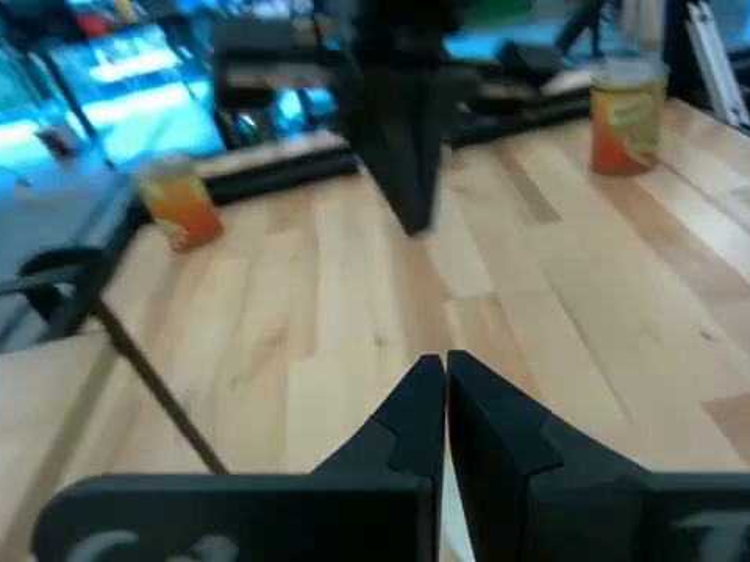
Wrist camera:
I need the length of the newly placed can seen at x=630, y=78.
Options: 3.0 in | 9.5 in | 6.5 in | 4.4 in

4.4 in

